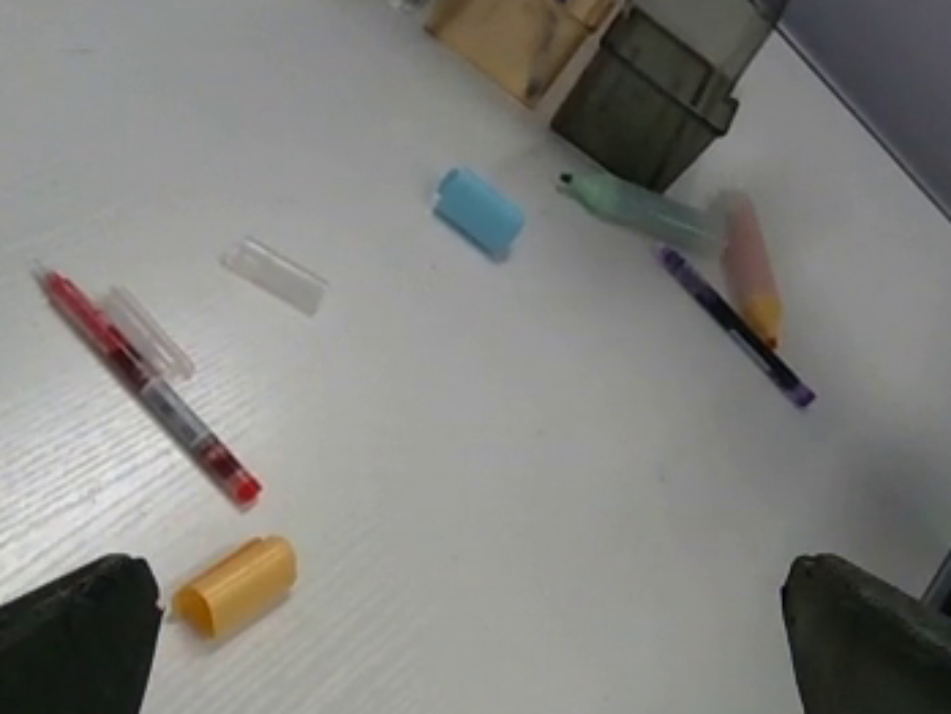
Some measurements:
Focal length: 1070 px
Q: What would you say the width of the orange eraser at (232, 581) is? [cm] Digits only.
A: 2.5
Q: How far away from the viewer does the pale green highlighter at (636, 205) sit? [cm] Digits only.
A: 56.7
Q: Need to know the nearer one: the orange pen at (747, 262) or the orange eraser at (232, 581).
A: orange eraser
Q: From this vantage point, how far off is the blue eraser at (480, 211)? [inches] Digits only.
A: 19.9
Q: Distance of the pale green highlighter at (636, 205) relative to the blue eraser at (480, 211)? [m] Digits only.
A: 0.103
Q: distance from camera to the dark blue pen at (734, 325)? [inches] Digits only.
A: 22.5
